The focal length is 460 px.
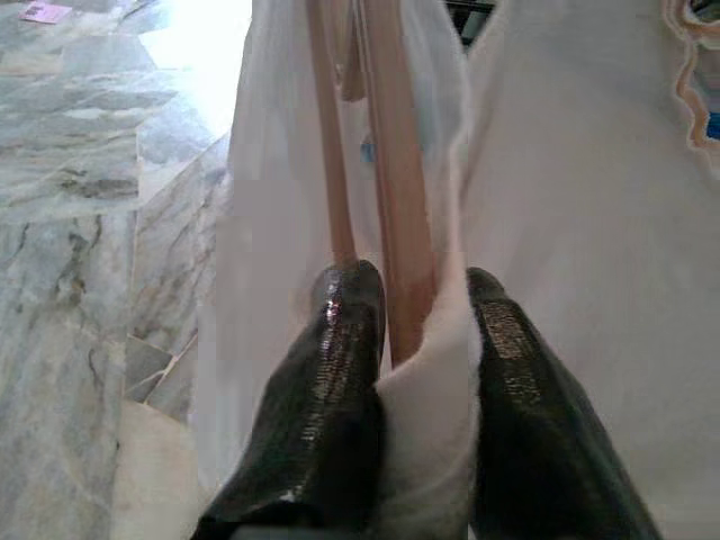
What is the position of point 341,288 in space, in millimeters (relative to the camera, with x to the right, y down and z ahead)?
(-3, 4, 77)

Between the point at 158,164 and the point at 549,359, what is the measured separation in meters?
1.210

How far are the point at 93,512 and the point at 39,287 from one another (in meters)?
0.448

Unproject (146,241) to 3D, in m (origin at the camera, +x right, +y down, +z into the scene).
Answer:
(-0.458, -0.051, 0.971)

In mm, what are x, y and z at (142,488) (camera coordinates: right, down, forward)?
(-333, 342, 689)

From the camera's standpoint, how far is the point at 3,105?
3.923ft

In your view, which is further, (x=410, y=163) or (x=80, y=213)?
(x=80, y=213)

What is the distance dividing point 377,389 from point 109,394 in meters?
0.851

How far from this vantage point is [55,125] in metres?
1.168

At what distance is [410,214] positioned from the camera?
0.267 ft

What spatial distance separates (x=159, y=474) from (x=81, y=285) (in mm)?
415

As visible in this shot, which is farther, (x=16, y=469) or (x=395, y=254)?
(x=16, y=469)

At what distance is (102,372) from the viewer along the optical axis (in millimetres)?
789

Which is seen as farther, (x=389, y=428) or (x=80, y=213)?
(x=80, y=213)

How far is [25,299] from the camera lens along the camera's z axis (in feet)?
2.804

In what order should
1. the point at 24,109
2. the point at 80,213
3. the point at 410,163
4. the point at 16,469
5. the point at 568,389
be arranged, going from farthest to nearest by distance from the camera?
the point at 24,109 → the point at 80,213 → the point at 16,469 → the point at 410,163 → the point at 568,389

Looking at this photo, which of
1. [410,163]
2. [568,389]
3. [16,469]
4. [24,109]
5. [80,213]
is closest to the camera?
[568,389]

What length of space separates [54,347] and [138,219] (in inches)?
12.66

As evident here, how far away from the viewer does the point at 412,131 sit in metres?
0.089

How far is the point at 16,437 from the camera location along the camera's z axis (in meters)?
0.712

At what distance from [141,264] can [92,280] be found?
0.093 meters

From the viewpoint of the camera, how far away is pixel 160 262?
37.02 inches

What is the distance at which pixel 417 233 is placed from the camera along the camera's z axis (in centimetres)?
7.9
